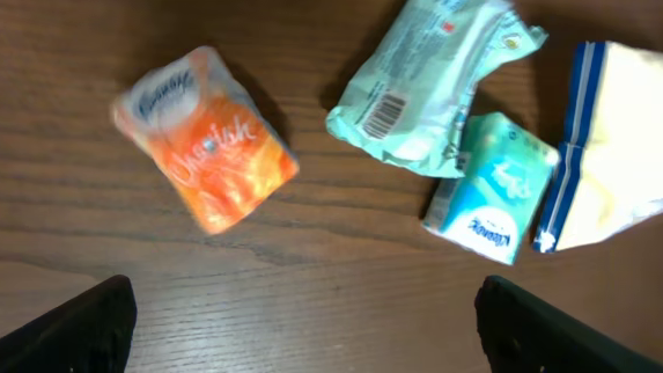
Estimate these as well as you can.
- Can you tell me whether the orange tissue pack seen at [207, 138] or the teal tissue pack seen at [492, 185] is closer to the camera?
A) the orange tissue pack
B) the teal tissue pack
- A) the orange tissue pack
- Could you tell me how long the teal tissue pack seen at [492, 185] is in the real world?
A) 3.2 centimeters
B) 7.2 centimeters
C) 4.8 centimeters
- B) 7.2 centimeters
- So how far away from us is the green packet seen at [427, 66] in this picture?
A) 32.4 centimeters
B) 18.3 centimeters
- B) 18.3 centimeters
